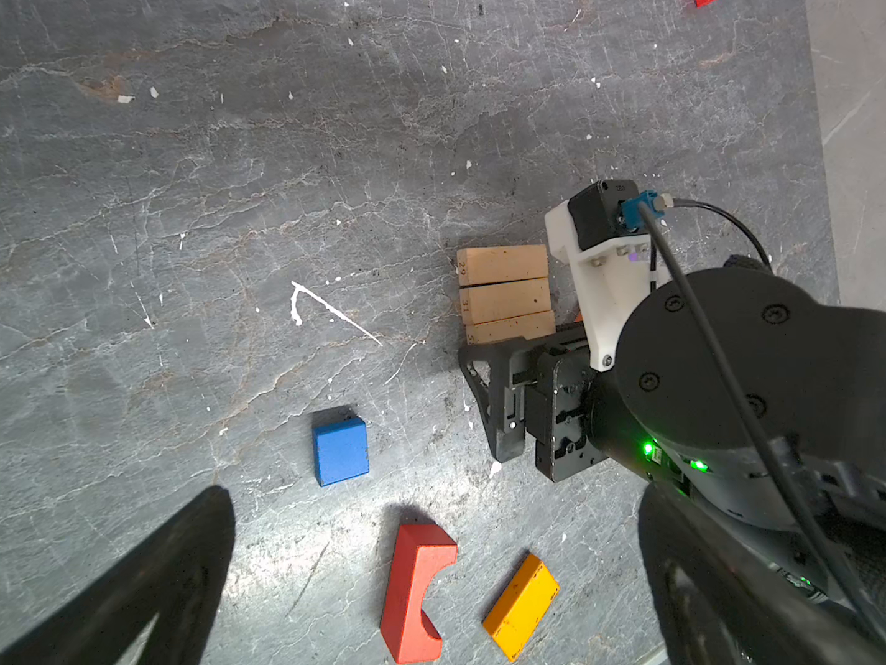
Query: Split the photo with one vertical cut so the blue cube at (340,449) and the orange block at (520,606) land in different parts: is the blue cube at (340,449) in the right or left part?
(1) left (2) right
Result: 1
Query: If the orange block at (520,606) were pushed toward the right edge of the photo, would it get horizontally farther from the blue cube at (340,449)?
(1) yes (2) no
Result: 1
